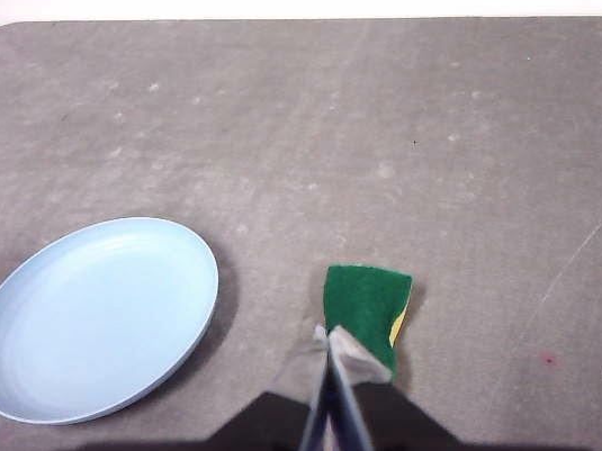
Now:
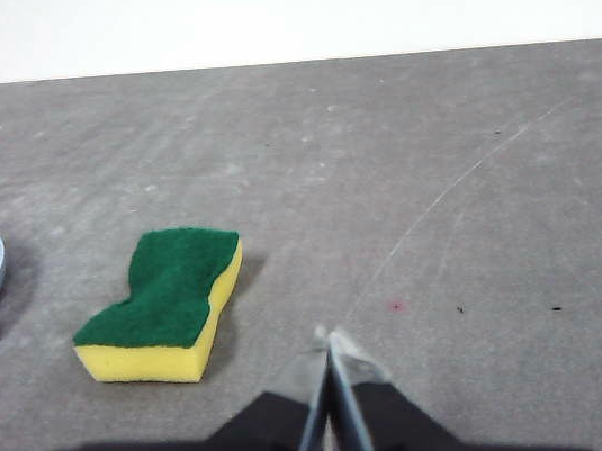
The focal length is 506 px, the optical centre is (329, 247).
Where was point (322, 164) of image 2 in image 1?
[471, 175]
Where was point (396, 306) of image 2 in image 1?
[549, 360]
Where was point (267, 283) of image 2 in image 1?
[431, 317]
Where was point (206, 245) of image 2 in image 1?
[386, 288]
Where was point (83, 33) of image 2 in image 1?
out of view
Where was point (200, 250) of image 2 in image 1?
[383, 292]
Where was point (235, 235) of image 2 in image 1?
[409, 278]
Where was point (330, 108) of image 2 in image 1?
[474, 95]
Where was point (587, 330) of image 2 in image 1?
out of view
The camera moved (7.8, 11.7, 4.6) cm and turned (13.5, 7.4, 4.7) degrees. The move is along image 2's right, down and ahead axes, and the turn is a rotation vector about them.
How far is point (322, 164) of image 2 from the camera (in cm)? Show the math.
In image 1: (471, 175)
Lens distortion: small
Without the rotation = (471, 175) rotated by (-13.5, -7.4, -4.7) degrees = (400, 287)
Disparity in y = 287 - 164 = 123 px
Pixels from centre = 287 - 247 = 40 px
Depth = (focal length * move down - pixels from centre * move ahead) / disparity = (506 * 11.7 - 40 * 4.6) / 123 = (5920.2 - 184) / 123 = 5736.2 / 123 = 46.6 cm
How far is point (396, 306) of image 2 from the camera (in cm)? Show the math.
In image 1: (549, 360)
Lens distortion: small
Without the rotation = (549, 360) rotated by (-13.5, -7.4, -4.7) degrees = (502, 468)
Disparity in y = 468 - 306 = 162 px
Pixels from centre = 468 - 247 = 221 px
Depth = (focal length * move down - pixels from centre * move ahead) / disparity = (506 * 11.7 - 221 * 4.6) / 162 = (5920.2 - 1016.6) / 162 = 4903.6 / 162 = 30.3 cm
